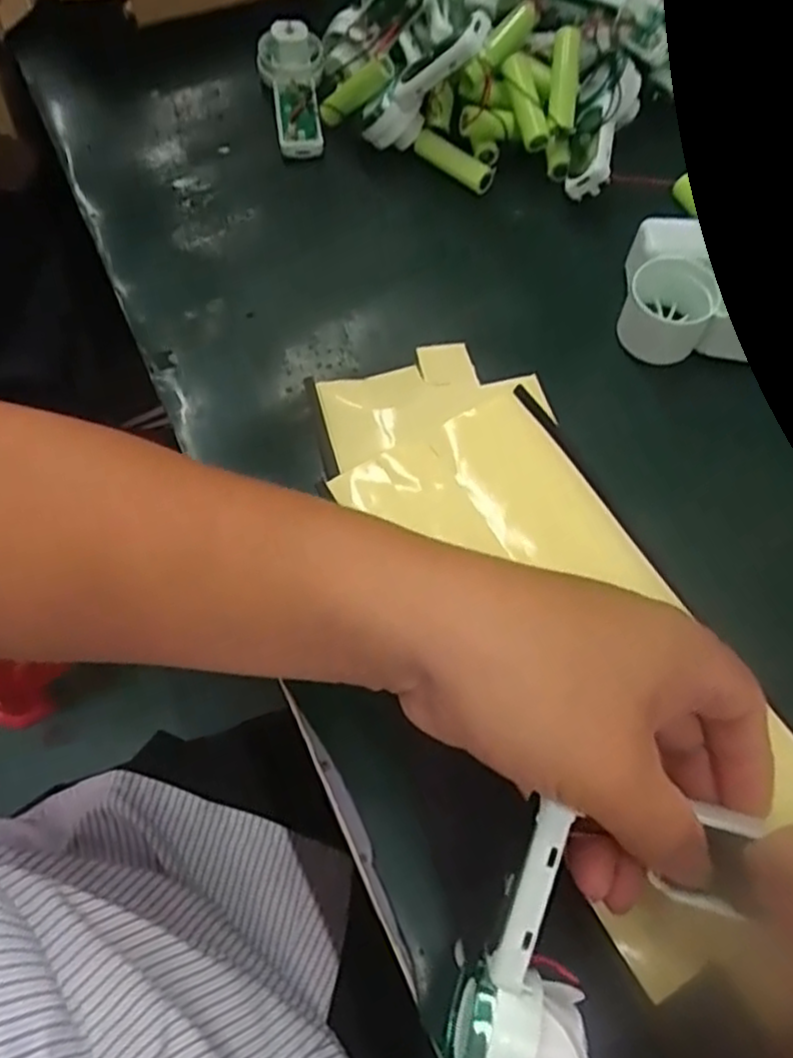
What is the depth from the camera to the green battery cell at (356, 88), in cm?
41.3
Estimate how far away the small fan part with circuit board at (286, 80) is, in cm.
42.8
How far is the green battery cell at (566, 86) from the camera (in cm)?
39.9
